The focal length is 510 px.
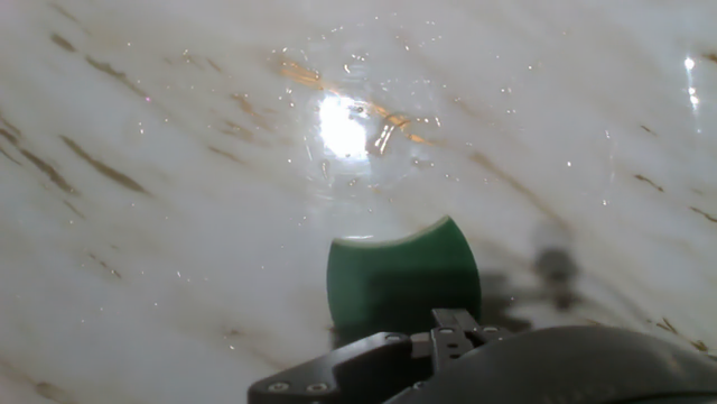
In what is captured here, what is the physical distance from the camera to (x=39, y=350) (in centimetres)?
35.9

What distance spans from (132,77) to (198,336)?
187 millimetres

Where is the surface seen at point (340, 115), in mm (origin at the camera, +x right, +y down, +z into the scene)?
(-18, -63, 357)

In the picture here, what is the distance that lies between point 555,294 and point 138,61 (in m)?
0.34

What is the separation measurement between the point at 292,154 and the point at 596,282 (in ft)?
0.76

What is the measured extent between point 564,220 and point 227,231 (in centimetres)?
23.7

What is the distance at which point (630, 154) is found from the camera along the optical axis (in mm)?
357

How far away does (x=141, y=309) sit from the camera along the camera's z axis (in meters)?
0.36

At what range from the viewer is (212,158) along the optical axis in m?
0.36

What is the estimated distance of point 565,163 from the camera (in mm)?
357

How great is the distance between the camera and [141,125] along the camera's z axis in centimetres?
35.7

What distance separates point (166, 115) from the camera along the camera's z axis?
357mm

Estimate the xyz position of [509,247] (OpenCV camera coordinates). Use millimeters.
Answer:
(101, 30, 357)

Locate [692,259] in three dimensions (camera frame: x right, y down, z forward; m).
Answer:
(0.230, 0.039, 0.357)

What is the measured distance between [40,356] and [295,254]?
19.4cm

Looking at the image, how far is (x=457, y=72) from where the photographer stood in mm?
356

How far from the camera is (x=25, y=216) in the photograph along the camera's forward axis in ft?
1.18

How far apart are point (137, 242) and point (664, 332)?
37.7 centimetres
